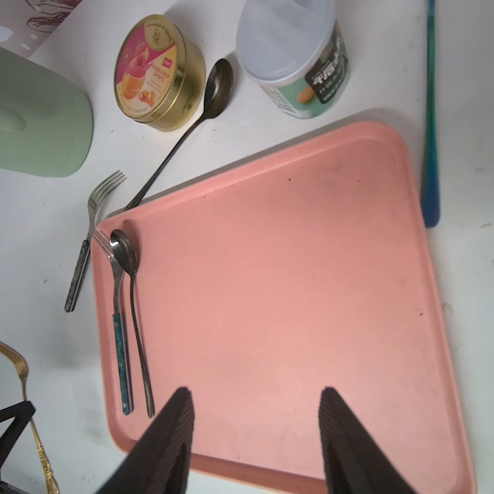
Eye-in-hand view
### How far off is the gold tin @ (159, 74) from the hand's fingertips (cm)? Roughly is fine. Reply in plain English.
The straight-line distance between the gripper tips and the gold tin @ (159, 74) is 29 cm.

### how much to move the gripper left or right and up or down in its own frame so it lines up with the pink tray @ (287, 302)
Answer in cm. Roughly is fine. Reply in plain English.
To center the pink tray @ (287, 302) on the tool axis, the gripper moves 3 cm right and 7 cm down.

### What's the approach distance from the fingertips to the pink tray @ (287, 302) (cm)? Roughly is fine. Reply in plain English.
Along the tool axis, the pink tray @ (287, 302) sits beyond the tool tip by 14 cm.

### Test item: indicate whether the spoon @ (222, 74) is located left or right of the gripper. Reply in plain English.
The spoon @ (222, 74) is positioned to the gripper's left.

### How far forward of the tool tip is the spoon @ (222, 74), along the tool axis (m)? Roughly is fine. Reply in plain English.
The forward offset of the spoon @ (222, 74) from the gripper's fingertips along the gripper's axis is 0.24 m.

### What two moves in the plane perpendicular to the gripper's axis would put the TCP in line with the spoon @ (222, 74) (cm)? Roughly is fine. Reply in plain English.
The in-plane displacement from the gripper axis to the spoon @ (222, 74) amounts to 3 cm left and 10 cm up.

